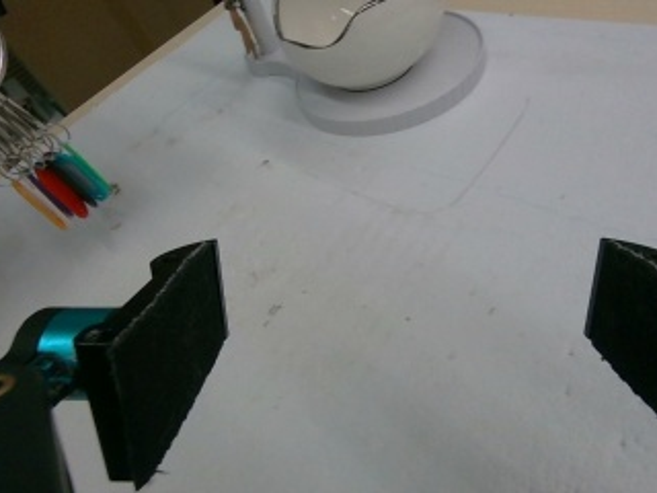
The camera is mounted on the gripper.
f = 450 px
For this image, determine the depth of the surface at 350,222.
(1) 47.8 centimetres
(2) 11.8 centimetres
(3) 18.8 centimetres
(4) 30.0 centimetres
4
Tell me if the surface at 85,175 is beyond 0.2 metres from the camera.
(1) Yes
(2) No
1
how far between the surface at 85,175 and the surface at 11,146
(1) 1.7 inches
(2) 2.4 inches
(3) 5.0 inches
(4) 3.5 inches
1
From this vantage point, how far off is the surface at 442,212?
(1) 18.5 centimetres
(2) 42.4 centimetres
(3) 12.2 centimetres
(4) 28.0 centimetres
4
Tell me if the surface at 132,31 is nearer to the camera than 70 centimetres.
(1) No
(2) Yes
1
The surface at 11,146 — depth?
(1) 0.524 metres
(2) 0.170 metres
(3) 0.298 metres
3
